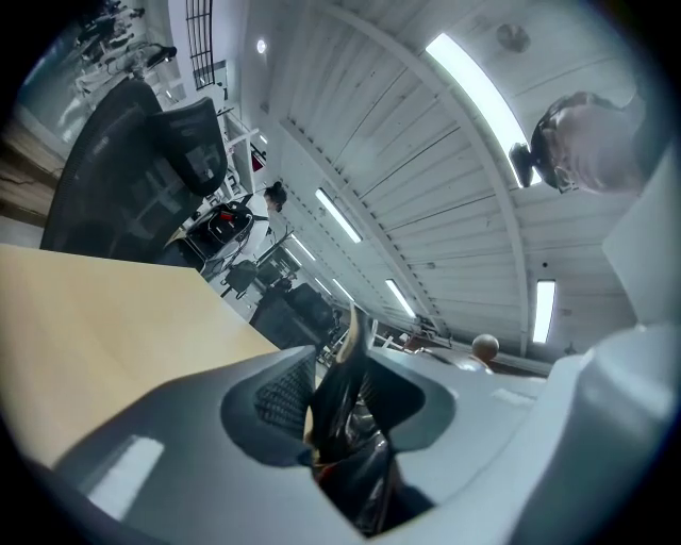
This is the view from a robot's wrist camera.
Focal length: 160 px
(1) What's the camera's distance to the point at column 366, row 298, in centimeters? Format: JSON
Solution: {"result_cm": 387.8}
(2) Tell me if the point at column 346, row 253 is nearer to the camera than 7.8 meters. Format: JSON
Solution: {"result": true}
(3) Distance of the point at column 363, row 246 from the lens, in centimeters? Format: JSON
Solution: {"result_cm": 260.5}
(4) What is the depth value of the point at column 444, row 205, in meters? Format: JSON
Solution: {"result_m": 1.212}
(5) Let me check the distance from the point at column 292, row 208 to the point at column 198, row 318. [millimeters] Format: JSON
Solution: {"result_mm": 3281}
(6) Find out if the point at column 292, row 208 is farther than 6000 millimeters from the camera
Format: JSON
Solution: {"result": false}
